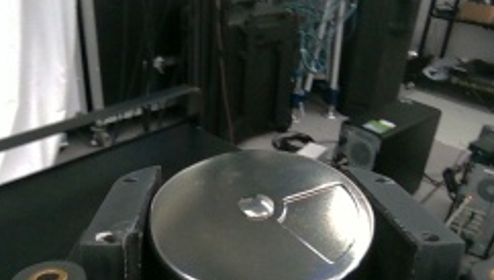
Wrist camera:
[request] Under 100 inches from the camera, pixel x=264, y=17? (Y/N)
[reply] Y
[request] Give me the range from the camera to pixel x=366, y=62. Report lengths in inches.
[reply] about 91.3 inches
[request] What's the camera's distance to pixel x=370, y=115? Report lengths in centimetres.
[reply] about 164.9 centimetres
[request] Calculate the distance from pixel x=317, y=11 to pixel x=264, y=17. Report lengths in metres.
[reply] about 0.380 metres
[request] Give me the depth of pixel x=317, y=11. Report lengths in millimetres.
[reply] about 2182 millimetres
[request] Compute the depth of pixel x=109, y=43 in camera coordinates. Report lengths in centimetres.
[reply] about 186.9 centimetres
